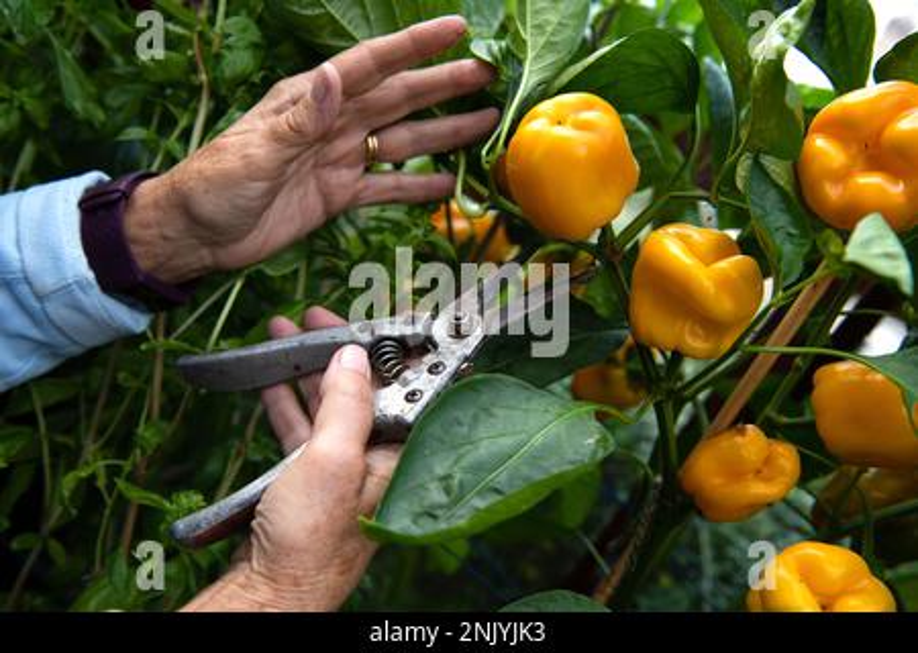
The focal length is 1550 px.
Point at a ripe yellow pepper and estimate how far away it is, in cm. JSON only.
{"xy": [821, 582], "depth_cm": 66.7}
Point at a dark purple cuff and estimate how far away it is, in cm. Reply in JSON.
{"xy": [117, 245], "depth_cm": 81.3}
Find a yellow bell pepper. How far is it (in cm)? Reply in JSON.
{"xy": [572, 166], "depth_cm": 67.1}
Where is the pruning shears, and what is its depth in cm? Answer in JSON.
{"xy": [392, 364], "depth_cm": 73.1}
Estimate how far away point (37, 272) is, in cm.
80.8
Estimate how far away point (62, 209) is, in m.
0.810
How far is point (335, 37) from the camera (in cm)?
79.7
